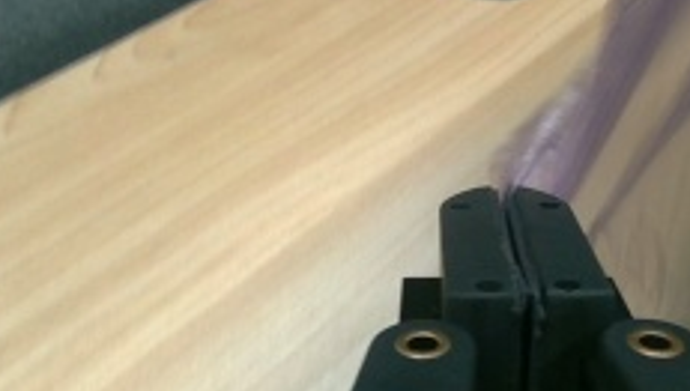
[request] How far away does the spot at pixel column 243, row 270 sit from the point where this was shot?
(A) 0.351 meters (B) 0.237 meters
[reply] (B) 0.237 meters
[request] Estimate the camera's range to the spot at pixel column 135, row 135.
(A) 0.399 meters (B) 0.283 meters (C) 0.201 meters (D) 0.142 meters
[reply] (B) 0.283 meters
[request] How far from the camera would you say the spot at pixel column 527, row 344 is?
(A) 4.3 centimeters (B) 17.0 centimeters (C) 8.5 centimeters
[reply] (C) 8.5 centimeters
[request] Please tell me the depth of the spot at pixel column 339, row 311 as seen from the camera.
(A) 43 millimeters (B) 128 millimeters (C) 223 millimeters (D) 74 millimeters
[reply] (C) 223 millimeters
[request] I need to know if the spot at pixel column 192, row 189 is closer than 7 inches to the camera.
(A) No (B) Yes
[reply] (A) No
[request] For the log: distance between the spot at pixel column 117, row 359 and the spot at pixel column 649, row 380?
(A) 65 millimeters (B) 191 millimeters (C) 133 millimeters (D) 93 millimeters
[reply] (B) 191 millimeters
